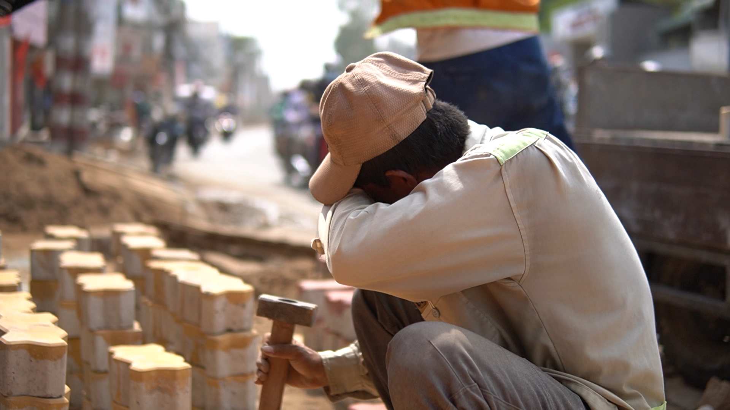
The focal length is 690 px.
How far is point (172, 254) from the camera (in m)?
2.938
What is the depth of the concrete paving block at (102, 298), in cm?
232.4
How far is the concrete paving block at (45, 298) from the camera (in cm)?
293.6
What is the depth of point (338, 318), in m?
2.785
